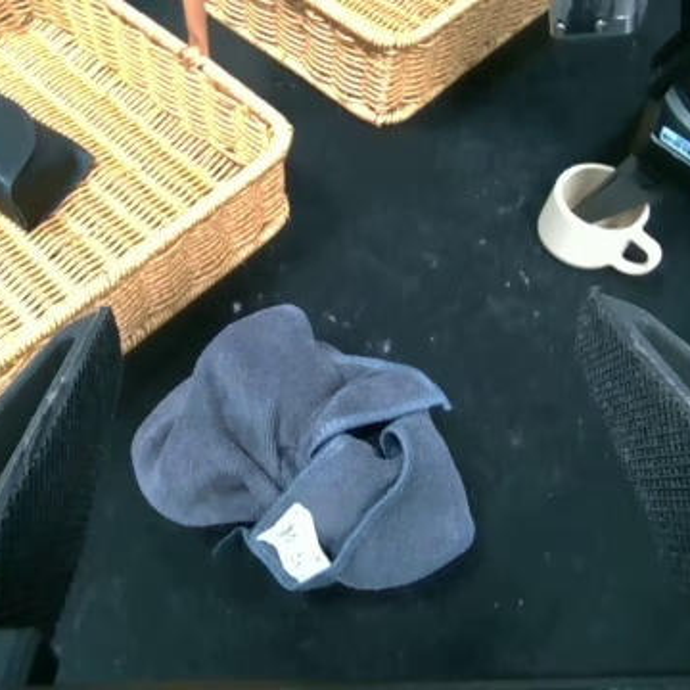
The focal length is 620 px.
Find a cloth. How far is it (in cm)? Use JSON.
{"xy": [301, 451], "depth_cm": 26.7}
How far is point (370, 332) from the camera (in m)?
0.364
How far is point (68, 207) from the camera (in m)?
0.399
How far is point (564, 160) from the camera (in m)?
0.429
